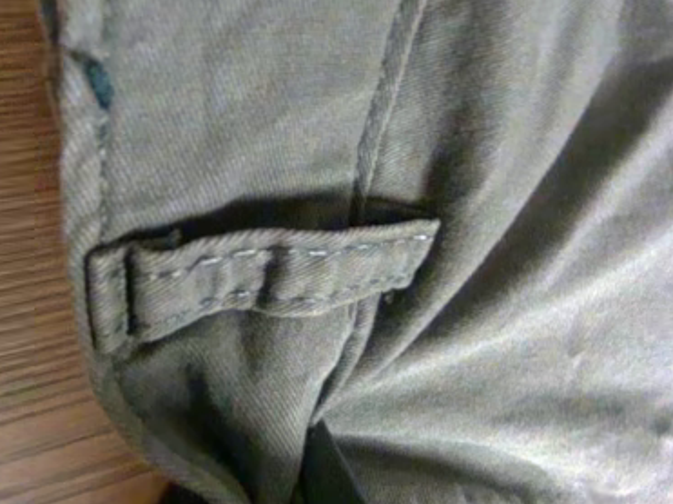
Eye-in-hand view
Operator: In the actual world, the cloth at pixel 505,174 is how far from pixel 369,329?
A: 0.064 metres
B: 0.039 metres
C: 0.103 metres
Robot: B
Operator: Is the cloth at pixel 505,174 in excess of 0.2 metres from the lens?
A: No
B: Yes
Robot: A
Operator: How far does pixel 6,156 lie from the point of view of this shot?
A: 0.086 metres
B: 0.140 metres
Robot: A
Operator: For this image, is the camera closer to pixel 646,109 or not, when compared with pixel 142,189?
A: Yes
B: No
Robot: B
